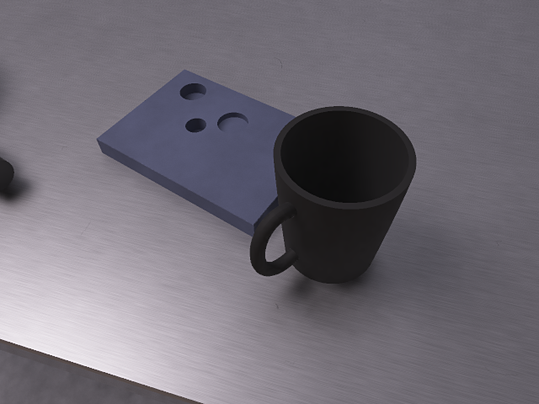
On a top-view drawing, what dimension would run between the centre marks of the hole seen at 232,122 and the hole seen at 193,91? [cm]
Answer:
6.3 centimetres
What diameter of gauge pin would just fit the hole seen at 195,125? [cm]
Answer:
2.0 centimetres
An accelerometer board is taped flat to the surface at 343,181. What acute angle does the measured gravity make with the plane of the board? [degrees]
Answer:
5 deg
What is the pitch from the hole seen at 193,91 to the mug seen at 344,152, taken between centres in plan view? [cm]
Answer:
21.0 centimetres
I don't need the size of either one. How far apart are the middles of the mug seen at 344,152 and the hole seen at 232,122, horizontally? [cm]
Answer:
14.8 centimetres
